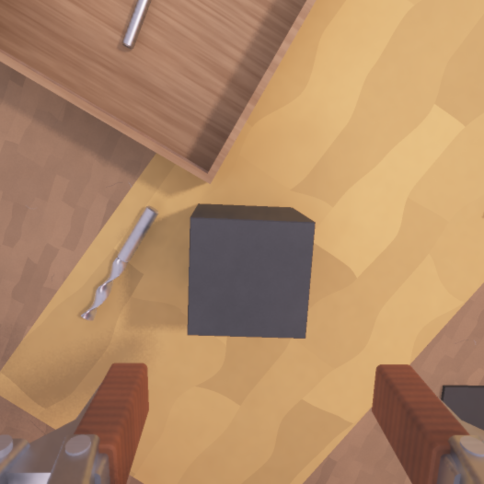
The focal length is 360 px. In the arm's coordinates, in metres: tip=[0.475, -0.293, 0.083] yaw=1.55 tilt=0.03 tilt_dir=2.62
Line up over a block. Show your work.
Block: at (249, 271)
Where the gripper would land: (245, 298)
Offset right in the picture ≈ 0.002 m
Offset up in the picture ≈ 0.013 m
Picture right, in the arm's axes = (cos(yaw), sin(yaw)) = (cos(1.55), sin(1.55)) = (0.021, 1.000)
Picture up, in the arm's axes = (-sin(yaw), cos(yaw)) = (-1.000, 0.021)
Move = offset right · picture right + offset up · picture up = 0.002 · (0.021, 1.000) + 0.013 · (-1.000, 0.021) = (-0.013, 0.002) m
New position = tip + move = (0.475, -0.293) + (-0.013, 0.002) = (0.462, -0.291) m
Distance to move = √((-0.013)² + 0.002²) = 0.013 m
Lined up before the move (within 0.02 m)? 0.013 < 0.02, so yes
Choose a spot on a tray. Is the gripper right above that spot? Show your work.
Tray: at (173, 52)
Where the gripper would land: (245, 298)
Offset right in the picture ≈ -0.040 m
Offset up in the picture ≈ 0.121 m
Picture right, in the arm's axes = (cos(yaw), sin(yaw)) = (cos(1.55), sin(1.55)) = (0.021, 1.000)
Picture up, in the arm's axes = (-sin(yaw), cos(yaw)) = (-1.000, 0.021)
Move = offset right · picture right + offset up · picture up = -0.040 · (0.021, 1.000) + 0.121 · (-1.000, 0.021) = (-0.122, -0.037) m
New position = tip + move = (0.475, -0.293) + (-0.122, -0.037) = (0.353, -0.330) m
Distance to move = √((-0.122)² + (-0.037)²) = 0.127 m
Lined up (within 0.02 m)? 0.127 ≥ 0.02, so no
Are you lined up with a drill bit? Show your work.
Drill bit: at (122, 259)
Where the gripper would land: (245, 298)
Offset right in the picture ≈ -0.070 m
Offset up in the picture ≈ 0.005 m
Picture right, in the arm's axes = (cos(yaw), sin(yaw)) = (cos(1.55), sin(1.55)) = (0.021, 1.000)
Picture up, in the arm's axes = (-sin(yaw), cos(yaw)) = (-1.000, 0.021)
Move = offset right · picture right + offset up · picture up = -0.070 · (0.021, 1.000) + 0.005 · (-1.000, 0.021) = (-0.006, -0.070) m
New position = tip + move = (0.475, -0.293) + (-0.006, -0.070) = (0.469, -0.363) m
Distance to move = √((-0.006)² + (-0.070)²) = 0.070 m
Lined up (within 0.02 m)? 0.070 ≥ 0.02, so no
